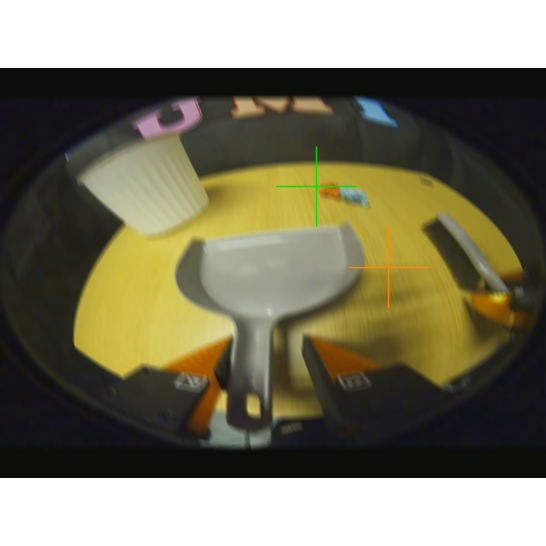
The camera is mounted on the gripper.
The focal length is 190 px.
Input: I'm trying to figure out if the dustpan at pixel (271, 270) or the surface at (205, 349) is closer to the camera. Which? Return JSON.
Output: {"result": "surface at (205, 349)"}
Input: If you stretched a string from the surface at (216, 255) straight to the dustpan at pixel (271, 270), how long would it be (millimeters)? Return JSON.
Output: {"result_mm": 76}
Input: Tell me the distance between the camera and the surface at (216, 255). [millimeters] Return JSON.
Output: {"result_mm": 220}
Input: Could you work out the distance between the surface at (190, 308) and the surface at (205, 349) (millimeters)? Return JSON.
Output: {"result_mm": 90}
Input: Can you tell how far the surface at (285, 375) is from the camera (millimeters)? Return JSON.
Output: {"result_mm": 131}
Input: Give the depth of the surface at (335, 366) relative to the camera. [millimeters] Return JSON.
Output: {"result_mm": 87}
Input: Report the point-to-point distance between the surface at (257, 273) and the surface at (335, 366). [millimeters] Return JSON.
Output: {"result_mm": 137}
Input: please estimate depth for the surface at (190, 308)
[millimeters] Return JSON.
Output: {"result_mm": 186}
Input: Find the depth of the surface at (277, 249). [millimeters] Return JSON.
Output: {"result_mm": 211}
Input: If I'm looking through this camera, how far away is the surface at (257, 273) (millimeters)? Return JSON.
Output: {"result_mm": 198}
